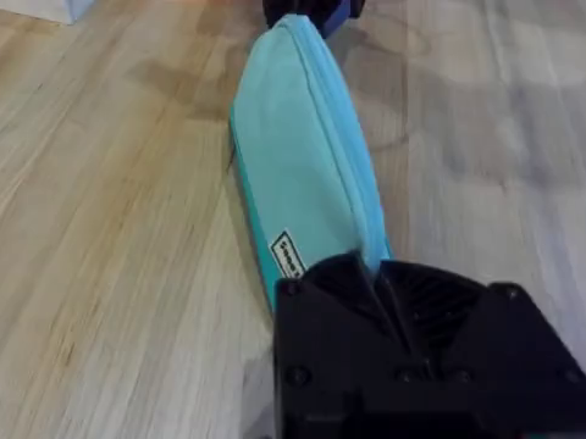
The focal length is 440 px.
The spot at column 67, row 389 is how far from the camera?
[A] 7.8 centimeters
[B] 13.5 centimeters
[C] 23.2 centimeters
[C] 23.2 centimeters
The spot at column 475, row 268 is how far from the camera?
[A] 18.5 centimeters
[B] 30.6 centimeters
[B] 30.6 centimeters
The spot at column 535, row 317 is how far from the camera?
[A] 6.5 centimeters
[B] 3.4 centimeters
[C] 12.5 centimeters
[C] 12.5 centimeters
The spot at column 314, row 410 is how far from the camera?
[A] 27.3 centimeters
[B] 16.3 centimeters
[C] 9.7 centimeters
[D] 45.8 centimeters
[C] 9.7 centimeters
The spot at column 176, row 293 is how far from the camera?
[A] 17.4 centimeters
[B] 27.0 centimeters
[B] 27.0 centimeters
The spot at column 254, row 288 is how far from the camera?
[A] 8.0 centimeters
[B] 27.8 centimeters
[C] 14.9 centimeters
[B] 27.8 centimeters
